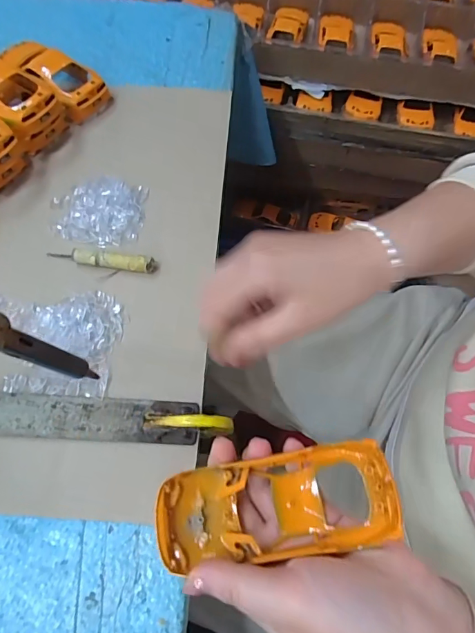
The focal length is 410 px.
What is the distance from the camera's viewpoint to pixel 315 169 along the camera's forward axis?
2.236 feet

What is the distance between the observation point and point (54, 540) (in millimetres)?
254

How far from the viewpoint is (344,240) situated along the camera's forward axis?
0.874 feet

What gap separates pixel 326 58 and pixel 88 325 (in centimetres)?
52.5

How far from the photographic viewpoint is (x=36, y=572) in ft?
0.809

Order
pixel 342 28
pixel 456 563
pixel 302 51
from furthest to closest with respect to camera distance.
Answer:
pixel 342 28 > pixel 302 51 > pixel 456 563

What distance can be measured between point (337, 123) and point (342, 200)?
0.681 ft

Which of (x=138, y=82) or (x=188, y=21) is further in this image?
(x=188, y=21)

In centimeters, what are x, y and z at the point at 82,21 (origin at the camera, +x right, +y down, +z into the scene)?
(-18.5, -35.3, 48.8)

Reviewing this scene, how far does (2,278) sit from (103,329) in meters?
0.102

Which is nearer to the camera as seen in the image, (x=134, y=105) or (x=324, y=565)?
(x=324, y=565)

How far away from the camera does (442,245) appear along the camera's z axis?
10.65 inches

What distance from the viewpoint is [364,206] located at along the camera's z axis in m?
0.800

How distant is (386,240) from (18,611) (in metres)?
0.313

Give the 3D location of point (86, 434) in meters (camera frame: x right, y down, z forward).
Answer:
(-0.103, 0.080, 0.278)

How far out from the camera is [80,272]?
33.7 centimetres

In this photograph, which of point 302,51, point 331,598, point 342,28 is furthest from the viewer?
point 342,28

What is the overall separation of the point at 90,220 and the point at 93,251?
0.030 metres

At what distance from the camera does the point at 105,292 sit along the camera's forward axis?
32.8 centimetres

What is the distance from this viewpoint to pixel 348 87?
2.032 feet

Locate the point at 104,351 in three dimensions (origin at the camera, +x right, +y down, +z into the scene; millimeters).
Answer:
(-99, 26, 303)

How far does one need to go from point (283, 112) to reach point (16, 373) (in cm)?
51.9

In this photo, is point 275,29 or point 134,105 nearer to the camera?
point 134,105
